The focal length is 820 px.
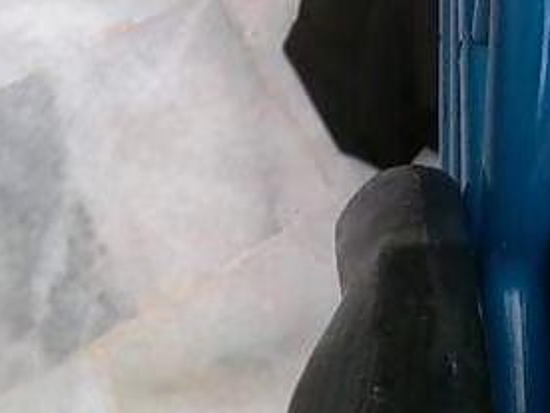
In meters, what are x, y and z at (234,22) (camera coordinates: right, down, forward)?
(-0.039, -0.183, 0.813)

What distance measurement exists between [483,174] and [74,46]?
0.779m

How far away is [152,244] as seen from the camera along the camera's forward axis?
769 millimetres

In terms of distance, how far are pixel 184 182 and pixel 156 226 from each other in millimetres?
47

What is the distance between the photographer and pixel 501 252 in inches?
2.93

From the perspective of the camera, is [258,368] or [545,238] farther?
[258,368]

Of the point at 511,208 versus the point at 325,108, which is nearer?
the point at 511,208

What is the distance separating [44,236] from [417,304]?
73.9 centimetres

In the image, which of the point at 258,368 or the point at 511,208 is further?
the point at 258,368

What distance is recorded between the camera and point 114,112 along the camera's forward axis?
2.613 ft

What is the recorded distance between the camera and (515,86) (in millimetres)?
71

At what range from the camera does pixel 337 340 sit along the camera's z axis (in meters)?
0.069

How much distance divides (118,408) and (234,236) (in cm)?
17.3

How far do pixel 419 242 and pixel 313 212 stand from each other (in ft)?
2.294

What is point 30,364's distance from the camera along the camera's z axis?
2.465 feet

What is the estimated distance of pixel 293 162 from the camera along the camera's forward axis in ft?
2.566

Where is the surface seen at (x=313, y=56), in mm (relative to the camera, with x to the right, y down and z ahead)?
(38, -143, 772)

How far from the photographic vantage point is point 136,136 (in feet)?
2.595

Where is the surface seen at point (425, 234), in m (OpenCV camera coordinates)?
(0.014, 0.003, 0.074)

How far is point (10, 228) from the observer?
776mm

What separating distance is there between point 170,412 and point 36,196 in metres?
0.228
